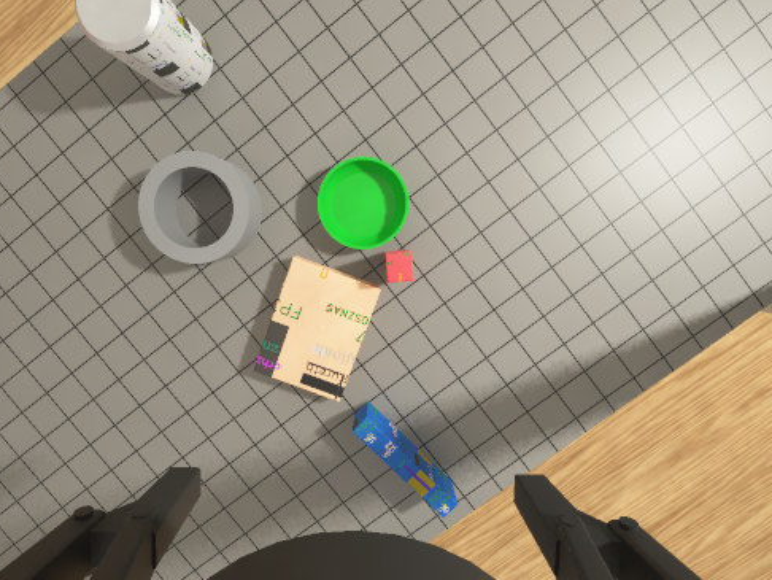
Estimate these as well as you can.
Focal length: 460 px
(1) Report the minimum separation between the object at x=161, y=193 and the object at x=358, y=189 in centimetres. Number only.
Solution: 6.2
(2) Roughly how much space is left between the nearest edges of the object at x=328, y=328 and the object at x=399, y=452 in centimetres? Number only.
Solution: 2.6
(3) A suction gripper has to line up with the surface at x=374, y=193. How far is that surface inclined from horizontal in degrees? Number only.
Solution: 0
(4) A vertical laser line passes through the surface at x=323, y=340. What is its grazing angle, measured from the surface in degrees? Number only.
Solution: 90
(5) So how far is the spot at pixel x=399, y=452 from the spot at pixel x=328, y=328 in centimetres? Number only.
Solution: 14.0
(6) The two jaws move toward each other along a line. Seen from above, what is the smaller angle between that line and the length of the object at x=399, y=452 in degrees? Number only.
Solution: 43
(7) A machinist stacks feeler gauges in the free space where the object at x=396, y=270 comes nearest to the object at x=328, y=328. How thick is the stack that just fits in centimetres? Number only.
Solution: 1.1
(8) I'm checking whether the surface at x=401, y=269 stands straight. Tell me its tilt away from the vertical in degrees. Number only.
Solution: 90
